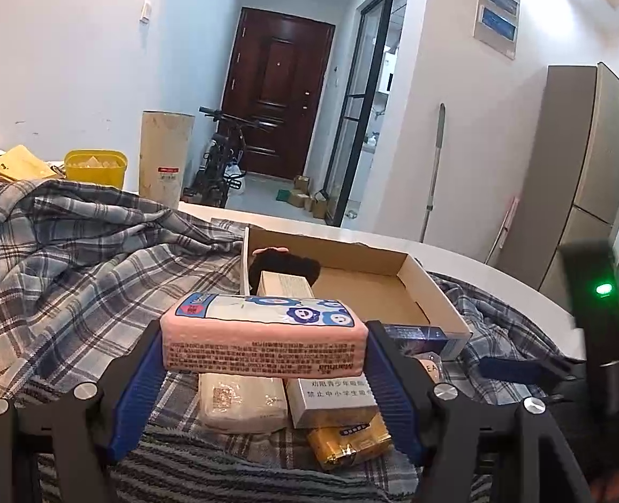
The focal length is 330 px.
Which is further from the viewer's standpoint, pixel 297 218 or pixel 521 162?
pixel 297 218

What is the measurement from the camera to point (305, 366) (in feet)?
0.342

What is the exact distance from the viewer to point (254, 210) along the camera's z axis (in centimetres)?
294.0

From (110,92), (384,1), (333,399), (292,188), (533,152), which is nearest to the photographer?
(333,399)

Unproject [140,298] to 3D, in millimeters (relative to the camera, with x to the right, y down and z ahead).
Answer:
(-166, 48, 292)

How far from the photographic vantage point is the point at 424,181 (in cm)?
166.7

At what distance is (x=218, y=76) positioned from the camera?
311.1 cm

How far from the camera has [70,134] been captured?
750mm

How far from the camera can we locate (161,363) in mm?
93

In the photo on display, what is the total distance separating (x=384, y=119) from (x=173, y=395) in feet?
6.106

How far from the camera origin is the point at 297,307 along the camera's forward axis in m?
0.119

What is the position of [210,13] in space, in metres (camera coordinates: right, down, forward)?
(-0.704, -1.847, 1.978)

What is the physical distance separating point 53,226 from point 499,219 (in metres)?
2.159

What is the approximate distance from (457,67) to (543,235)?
1.049m

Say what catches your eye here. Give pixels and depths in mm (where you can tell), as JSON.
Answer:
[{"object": "pink tissue pack", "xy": [264, 333], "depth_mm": 101}, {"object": "yellow tub", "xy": [95, 167]}, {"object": "cardboard tube", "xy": [164, 156], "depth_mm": 431}, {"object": "white pouch", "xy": [242, 400], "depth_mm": 194}]

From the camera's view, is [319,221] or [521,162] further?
[319,221]

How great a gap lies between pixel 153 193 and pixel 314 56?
402.5 cm

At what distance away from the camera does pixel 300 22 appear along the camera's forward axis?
346.3 cm
